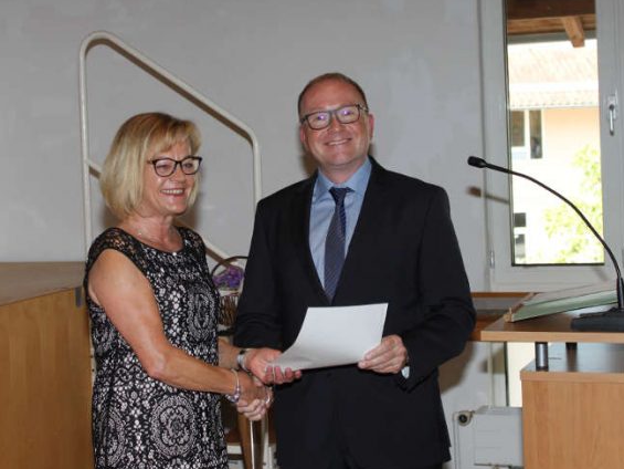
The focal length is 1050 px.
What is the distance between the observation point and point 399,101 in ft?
14.2

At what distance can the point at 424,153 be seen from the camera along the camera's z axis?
430 cm

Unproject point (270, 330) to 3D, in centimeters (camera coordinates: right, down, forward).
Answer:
(-10, 23, 255)

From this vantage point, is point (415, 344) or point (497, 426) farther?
point (497, 426)

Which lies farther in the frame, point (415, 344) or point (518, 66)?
point (518, 66)

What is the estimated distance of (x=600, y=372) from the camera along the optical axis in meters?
2.43

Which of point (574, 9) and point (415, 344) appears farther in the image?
point (574, 9)

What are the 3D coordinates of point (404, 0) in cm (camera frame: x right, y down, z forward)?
(38, -95, 430)

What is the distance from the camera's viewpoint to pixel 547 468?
2469 millimetres

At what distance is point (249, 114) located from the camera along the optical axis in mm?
4447

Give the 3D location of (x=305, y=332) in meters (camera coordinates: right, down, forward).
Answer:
(-0.01, 0.20, 2.20)

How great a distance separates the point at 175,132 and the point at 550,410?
1096 mm

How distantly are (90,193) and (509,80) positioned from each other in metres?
1.78

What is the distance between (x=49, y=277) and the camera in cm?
405

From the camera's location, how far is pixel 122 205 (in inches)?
97.6

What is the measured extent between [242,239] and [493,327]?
7.36 ft

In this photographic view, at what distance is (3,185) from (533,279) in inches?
92.3

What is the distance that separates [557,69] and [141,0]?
178cm

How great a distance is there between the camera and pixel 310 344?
2.22m

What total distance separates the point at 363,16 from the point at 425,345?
230 cm

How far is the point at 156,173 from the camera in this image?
2.47m
